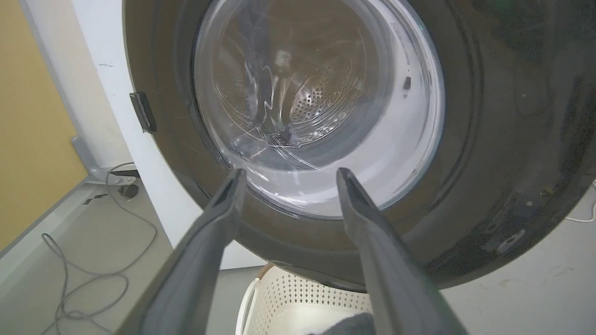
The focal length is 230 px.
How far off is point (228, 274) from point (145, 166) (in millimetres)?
369

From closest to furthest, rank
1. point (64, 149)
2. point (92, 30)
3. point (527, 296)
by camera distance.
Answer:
point (92, 30) < point (527, 296) < point (64, 149)

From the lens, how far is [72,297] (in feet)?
1.874

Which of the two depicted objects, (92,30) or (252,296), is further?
(252,296)

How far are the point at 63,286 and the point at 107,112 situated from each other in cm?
61.3

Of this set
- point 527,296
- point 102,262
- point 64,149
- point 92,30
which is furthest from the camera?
point 64,149

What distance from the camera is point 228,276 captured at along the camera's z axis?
60.8cm

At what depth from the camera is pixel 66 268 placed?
2.128 ft

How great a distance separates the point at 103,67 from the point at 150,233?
609mm

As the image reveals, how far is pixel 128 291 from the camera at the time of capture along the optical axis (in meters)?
0.588

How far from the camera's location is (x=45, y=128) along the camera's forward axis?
2.440 ft

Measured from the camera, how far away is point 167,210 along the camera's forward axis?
477mm

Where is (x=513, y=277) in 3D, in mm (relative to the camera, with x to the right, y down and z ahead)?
(585, 311, 568)

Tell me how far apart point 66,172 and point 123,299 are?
23.01 inches

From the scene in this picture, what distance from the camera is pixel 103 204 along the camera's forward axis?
0.897 metres

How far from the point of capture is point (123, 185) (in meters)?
0.928

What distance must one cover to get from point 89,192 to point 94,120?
1.053ft

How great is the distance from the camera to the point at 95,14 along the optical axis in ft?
0.957

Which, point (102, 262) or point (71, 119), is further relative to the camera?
point (71, 119)

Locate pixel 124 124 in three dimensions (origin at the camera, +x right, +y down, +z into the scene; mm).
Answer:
(-287, -62, 376)

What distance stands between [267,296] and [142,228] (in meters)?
0.562

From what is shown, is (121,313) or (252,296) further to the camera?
(121,313)

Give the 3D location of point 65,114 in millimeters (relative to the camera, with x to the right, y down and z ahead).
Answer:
(-861, -178, 816)
